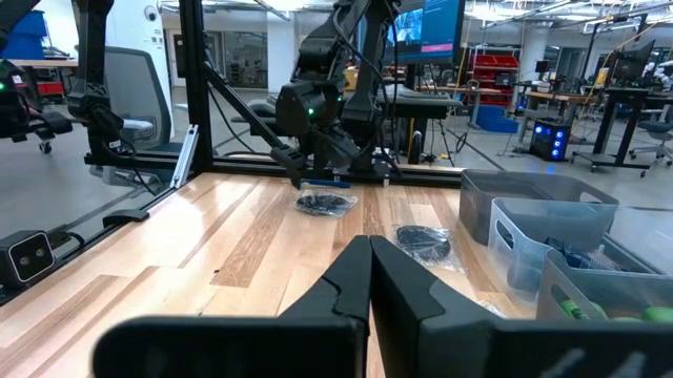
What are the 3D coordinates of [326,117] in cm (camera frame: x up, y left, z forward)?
(12.6, 1.8, 57.4)

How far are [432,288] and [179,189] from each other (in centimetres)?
68.9

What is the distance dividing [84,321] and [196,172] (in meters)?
0.48

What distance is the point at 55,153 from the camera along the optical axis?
3.52 meters

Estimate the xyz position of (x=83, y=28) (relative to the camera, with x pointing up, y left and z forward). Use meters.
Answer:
(0.343, 0.534, 0.709)

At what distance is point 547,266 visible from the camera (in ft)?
1.09

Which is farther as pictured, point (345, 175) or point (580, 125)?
point (580, 125)

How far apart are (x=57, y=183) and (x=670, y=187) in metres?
5.59

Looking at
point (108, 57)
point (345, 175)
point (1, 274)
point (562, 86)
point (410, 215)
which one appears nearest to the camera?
point (1, 274)

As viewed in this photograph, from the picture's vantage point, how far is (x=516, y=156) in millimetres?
4009

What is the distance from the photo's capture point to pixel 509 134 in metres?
4.72

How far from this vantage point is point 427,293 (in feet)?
0.22

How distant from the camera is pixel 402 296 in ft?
0.22

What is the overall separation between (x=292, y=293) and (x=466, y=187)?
344mm

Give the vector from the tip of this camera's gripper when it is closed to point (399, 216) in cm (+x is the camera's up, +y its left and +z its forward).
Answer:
(-2.7, -10.0, 49.5)

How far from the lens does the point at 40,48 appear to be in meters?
2.98

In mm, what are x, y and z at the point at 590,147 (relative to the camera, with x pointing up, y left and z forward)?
(570, -3280, 4353)

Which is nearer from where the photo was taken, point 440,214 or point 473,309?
point 473,309

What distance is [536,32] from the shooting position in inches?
173.22

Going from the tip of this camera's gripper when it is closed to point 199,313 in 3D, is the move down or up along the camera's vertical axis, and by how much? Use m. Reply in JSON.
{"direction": "down", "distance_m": 0.107}

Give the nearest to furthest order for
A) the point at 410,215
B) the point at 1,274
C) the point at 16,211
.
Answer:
1. the point at 1,274
2. the point at 410,215
3. the point at 16,211

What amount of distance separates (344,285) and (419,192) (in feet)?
2.24

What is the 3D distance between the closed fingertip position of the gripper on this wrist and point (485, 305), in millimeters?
333

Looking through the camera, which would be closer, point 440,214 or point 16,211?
point 440,214

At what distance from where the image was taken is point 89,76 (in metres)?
0.73

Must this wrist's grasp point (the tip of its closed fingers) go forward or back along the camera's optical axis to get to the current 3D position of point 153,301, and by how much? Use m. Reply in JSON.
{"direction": "forward", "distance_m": 0.249}

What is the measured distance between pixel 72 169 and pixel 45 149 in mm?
664
